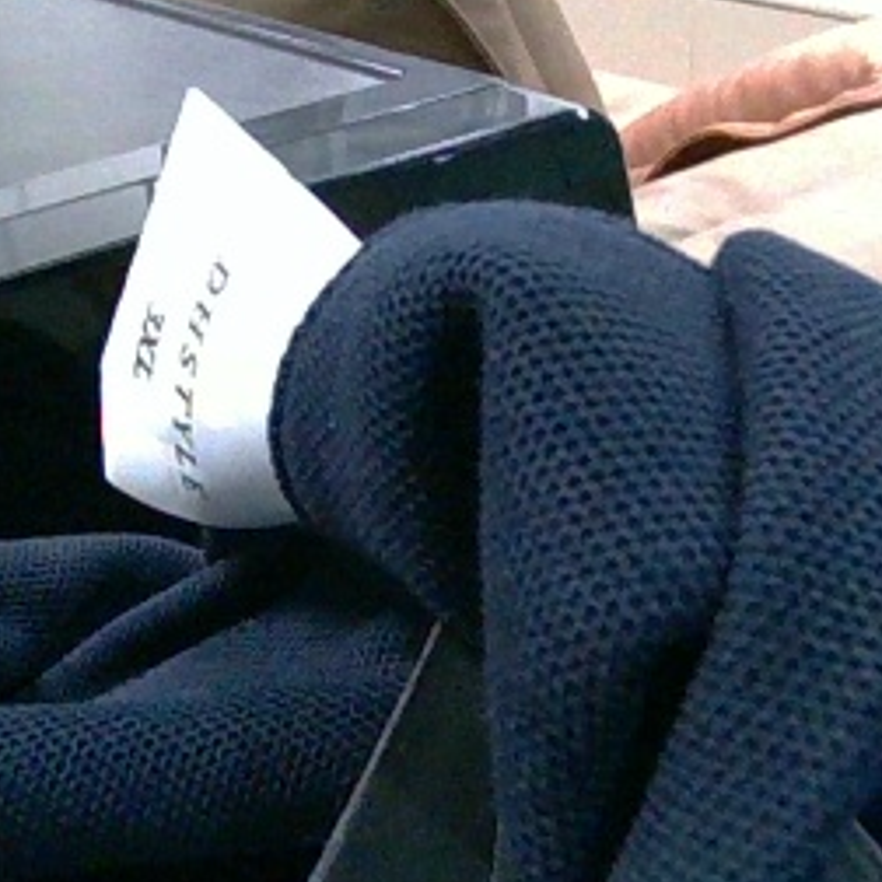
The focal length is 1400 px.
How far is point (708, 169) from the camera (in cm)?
73.5
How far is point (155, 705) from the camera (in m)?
0.092
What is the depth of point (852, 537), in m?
0.066
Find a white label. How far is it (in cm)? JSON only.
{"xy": [239, 257], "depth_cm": 11.1}
